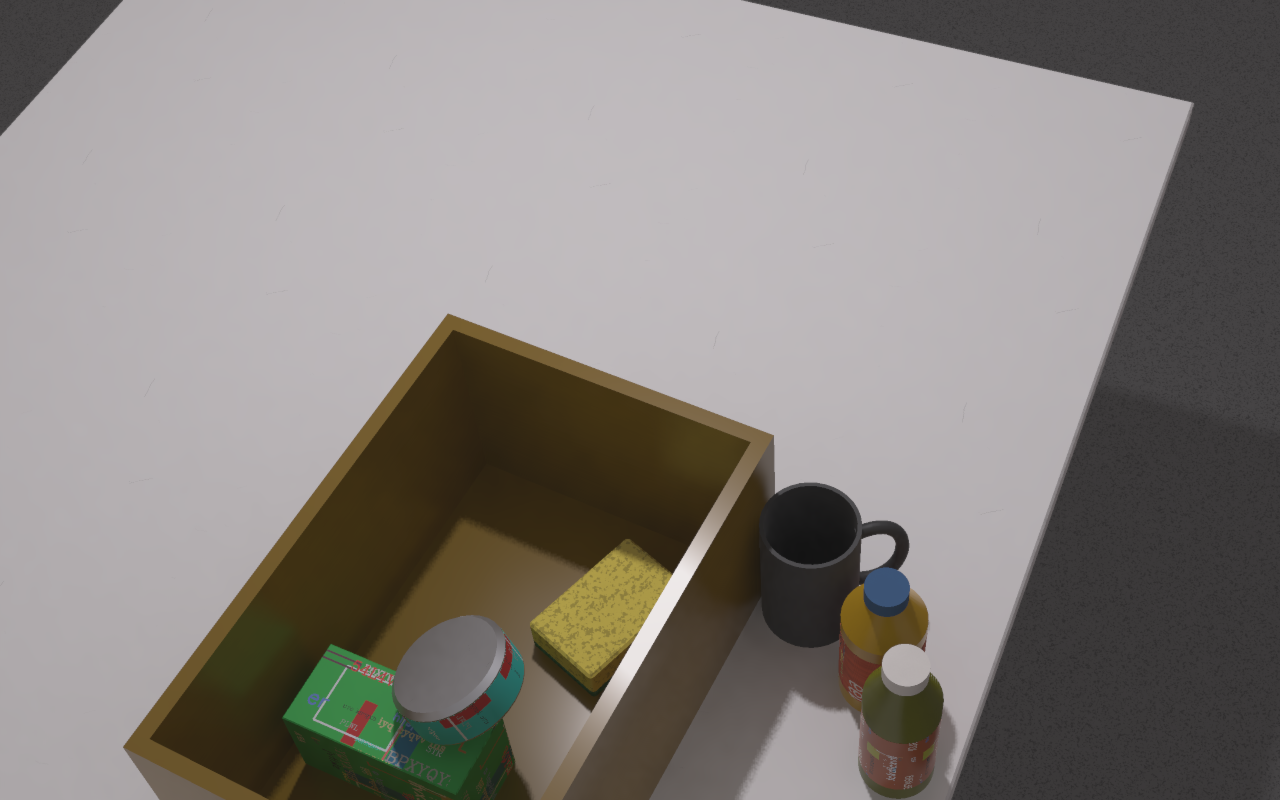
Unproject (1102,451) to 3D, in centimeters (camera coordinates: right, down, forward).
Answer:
(56.4, 6.3, 210.0)

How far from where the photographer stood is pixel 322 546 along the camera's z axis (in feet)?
3.839

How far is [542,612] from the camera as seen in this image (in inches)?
49.13

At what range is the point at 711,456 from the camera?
1195mm

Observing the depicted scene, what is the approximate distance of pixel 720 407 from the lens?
1389mm

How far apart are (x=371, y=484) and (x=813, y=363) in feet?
1.308

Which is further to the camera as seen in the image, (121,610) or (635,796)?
(121,610)

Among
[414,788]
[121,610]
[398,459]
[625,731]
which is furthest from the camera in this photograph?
[121,610]

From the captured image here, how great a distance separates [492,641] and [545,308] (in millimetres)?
418

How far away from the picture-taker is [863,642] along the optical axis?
1.145 m

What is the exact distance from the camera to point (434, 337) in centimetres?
123.3

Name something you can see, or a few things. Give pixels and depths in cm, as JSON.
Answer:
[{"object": "sponge", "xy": [601, 616], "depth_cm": 124.1}, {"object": "box", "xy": [381, 742], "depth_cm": 114.8}]

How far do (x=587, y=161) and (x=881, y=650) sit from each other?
2.005 ft

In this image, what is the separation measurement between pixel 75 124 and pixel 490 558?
0.666 m

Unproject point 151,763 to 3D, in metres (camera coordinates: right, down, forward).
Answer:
(-0.297, 0.221, 1.048)

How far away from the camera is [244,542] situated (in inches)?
52.88

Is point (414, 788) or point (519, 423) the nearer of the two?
point (414, 788)

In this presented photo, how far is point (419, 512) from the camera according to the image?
4.228 feet
